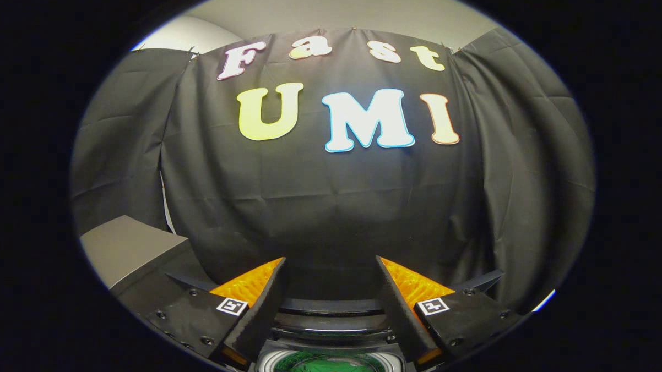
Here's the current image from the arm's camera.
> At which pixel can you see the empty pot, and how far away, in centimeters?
This photo doesn't show any empty pot.
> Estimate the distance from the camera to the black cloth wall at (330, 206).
approximately 69.2 centimeters
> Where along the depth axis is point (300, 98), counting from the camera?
approximately 70.2 centimeters
